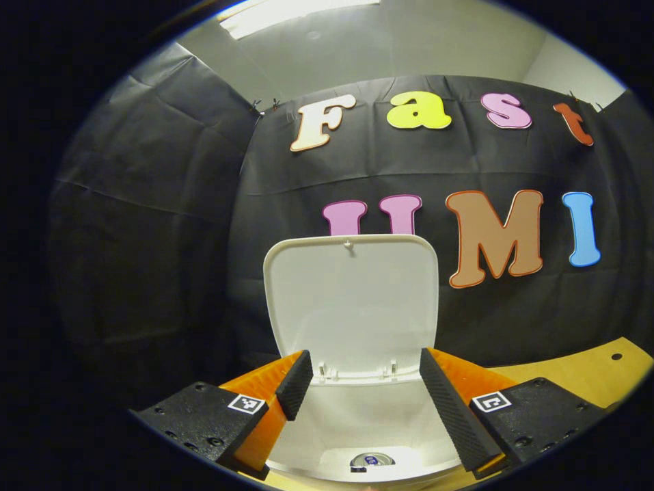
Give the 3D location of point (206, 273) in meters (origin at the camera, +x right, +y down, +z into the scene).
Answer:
(-0.422, 0.104, 0.659)

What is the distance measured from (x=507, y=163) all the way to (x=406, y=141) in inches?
13.15

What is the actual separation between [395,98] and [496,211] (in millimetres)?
601

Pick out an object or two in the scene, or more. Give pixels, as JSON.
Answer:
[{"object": "bin", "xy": [368, 424]}]

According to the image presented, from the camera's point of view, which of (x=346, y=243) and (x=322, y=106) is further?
(x=322, y=106)

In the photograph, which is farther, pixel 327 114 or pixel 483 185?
pixel 327 114

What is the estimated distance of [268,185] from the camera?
31.61 inches

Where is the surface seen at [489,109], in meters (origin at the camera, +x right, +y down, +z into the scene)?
(0.529, -0.555, 0.445)

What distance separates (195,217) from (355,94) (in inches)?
31.50

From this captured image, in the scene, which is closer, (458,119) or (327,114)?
(458,119)

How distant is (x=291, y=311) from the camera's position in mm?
232

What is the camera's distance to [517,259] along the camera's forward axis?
436 mm

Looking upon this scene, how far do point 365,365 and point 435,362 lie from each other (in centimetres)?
14.5

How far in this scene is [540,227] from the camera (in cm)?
39.0

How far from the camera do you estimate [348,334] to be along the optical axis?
0.224 metres

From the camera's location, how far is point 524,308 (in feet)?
1.385

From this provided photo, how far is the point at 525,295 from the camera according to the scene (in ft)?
1.391

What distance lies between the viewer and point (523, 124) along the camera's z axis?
377mm
